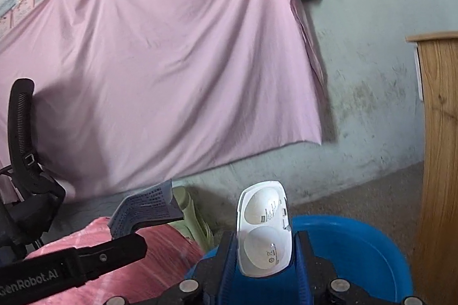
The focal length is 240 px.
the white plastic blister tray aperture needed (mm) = 28
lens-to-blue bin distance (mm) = 214
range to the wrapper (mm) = 167
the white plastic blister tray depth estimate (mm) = 119
